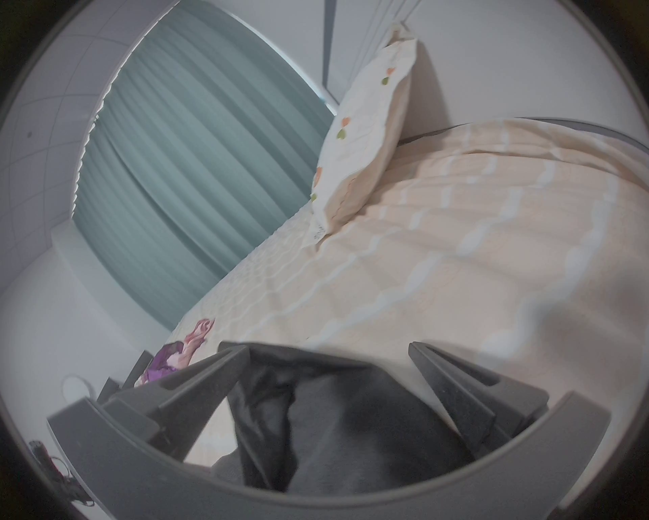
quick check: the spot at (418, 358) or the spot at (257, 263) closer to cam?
the spot at (418, 358)
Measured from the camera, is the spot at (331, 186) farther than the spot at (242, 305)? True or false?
false
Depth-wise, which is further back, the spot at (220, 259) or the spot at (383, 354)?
the spot at (220, 259)
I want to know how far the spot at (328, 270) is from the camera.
approximately 22.7cm
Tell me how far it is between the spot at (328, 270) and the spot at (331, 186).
approximately 15.1cm
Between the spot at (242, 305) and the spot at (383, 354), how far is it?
approximately 34.7cm
